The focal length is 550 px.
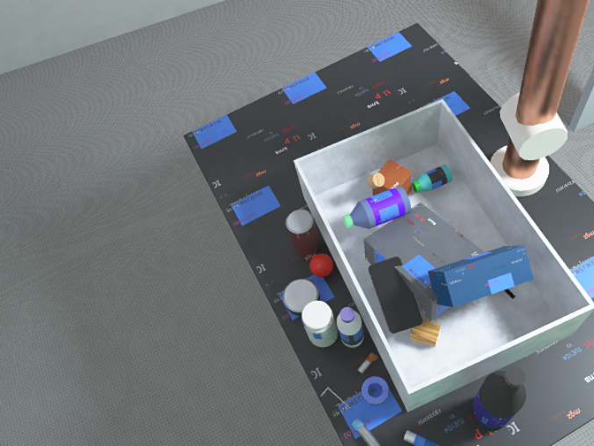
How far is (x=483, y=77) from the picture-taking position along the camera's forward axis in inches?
101.42

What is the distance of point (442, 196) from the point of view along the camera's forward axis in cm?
138.6

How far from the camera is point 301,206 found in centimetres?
144.5

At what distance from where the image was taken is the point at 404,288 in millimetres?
1177

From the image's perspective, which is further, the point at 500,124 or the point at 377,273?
the point at 500,124

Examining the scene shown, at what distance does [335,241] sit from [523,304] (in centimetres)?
45.5

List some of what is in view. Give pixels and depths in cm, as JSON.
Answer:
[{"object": "bottle", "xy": [432, 179], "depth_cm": 136.5}, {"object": "box", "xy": [480, 275], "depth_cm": 107.7}, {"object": "phone", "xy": [394, 296], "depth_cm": 117.7}]

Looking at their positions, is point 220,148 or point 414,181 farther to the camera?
point 220,148

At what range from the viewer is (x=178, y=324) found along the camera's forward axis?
2.20 m

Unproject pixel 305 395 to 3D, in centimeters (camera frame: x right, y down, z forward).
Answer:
(3.1, 62.4, 198.0)

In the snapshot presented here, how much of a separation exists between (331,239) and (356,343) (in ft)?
0.79

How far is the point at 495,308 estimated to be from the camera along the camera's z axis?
4.007ft

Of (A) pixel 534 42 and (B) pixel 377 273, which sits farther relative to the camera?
(B) pixel 377 273

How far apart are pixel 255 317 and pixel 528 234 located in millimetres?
1249

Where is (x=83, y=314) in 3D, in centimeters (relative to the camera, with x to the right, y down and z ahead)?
(-87.9, 37.8, 229.5)

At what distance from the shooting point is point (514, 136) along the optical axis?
120.3 cm

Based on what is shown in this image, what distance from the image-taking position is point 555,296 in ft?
3.78

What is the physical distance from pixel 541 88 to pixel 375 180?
0.42 metres
